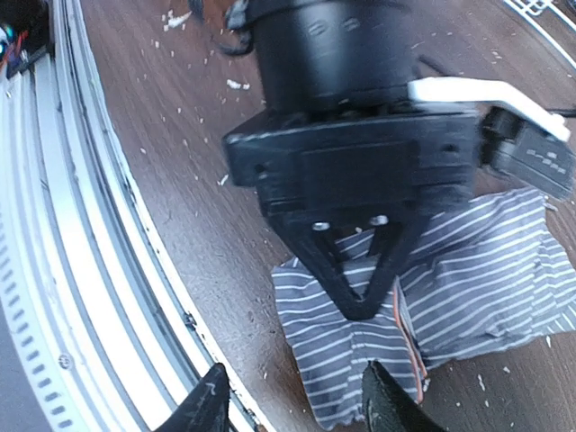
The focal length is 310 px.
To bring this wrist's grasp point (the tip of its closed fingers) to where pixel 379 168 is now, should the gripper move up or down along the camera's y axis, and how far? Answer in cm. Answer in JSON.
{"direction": "up", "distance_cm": 6.6}

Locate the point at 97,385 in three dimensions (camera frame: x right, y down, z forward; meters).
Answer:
(-0.127, 0.112, 0.149)

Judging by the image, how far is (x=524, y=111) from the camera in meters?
0.082

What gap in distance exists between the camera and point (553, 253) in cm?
15.4

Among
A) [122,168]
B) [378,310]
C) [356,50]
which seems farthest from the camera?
[122,168]

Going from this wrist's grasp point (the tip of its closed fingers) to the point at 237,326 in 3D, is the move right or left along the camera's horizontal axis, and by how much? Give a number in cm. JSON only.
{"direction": "left", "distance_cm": 3.3}

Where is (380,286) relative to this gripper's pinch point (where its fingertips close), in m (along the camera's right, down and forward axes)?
(0.039, -0.021, 0.042)

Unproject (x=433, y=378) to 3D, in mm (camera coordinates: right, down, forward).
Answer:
(84, 98, 151)

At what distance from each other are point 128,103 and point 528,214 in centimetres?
28.8

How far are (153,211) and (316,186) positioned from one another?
14.1cm

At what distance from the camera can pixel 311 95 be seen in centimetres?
8.5

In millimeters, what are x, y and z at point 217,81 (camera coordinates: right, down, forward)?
(-54, -96, 203)

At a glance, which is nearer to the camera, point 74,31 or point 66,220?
point 66,220

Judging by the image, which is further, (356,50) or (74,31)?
(74,31)

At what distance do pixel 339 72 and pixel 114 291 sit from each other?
178 mm

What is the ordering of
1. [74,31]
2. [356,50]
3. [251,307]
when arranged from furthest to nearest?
[74,31] → [251,307] → [356,50]

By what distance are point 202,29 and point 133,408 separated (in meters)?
0.289

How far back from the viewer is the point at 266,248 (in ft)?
0.569

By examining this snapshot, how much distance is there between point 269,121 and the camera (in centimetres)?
8.5

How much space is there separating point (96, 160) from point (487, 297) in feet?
0.901

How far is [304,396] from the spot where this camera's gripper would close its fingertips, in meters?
0.077

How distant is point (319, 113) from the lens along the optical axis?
8.7cm

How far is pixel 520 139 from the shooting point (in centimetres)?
9.0

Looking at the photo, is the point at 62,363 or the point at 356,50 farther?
the point at 62,363

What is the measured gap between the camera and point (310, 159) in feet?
0.235

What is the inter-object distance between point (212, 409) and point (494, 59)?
31.4 centimetres

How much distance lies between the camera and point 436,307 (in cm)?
14.8
